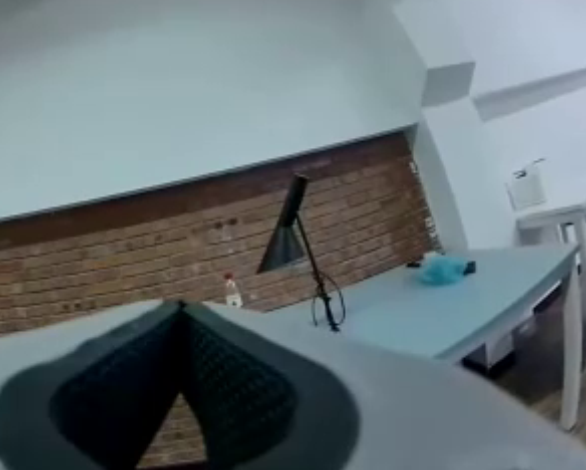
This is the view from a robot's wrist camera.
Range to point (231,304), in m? I'd estimate 1.297 m.
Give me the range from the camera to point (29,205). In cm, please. 96.8 cm from the camera.
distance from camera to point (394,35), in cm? Roughly 143.6 cm.
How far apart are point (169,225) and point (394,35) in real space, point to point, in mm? Just about 1510 mm.
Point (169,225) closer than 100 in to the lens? Yes
